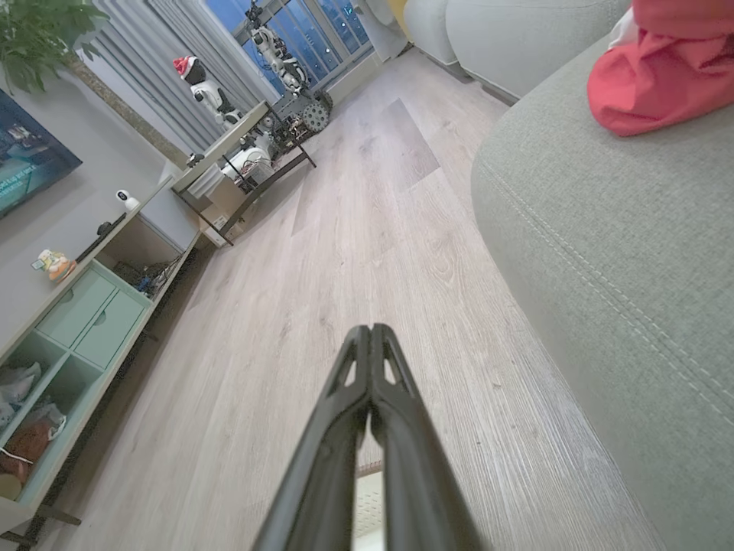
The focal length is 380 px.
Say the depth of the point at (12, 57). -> It's roughly 209.7 centimetres from the lens.
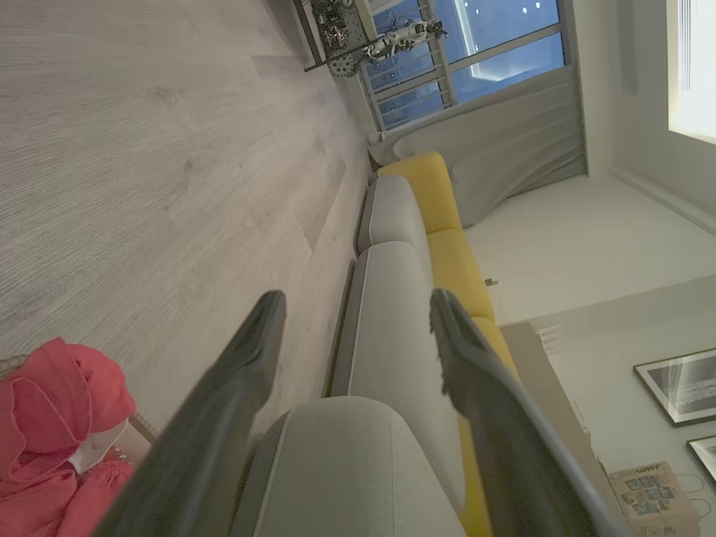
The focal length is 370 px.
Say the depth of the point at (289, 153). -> It's roughly 149.8 centimetres from the lens.
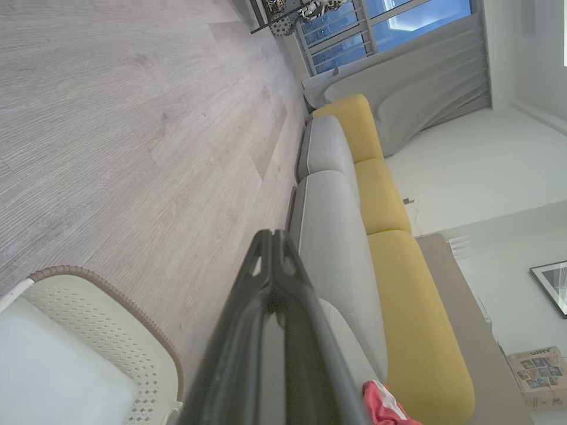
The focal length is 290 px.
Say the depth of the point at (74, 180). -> It's roughly 53.6 centimetres from the lens.
